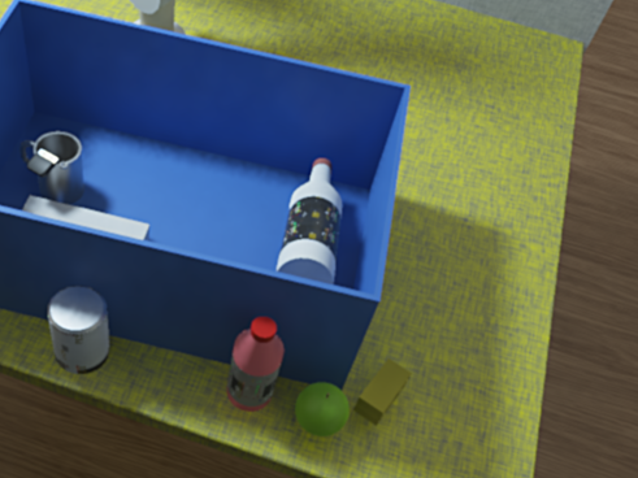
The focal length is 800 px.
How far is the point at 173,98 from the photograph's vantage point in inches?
50.33

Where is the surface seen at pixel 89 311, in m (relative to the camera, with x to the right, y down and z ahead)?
(-0.290, 0.091, 0.990)

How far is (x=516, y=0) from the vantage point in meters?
1.715

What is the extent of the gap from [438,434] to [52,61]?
81.6 centimetres

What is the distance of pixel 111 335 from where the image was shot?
3.604 ft

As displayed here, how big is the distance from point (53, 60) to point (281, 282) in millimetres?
589

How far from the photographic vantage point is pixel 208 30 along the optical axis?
1.568 meters

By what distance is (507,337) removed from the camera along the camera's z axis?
4.013 ft

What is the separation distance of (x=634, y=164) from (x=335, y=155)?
1.699 m

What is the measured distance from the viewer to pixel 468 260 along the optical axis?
1.307 metres

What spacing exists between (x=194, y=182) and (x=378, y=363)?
1.393 ft

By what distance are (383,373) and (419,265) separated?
24.2cm

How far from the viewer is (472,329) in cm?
122.1

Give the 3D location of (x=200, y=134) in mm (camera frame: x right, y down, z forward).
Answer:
(-196, -172, 1328)

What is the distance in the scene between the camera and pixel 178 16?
158.1 centimetres

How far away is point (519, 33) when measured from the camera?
1.730 m

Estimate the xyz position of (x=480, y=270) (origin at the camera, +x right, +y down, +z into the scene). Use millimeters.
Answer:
(253, 52, 1297)
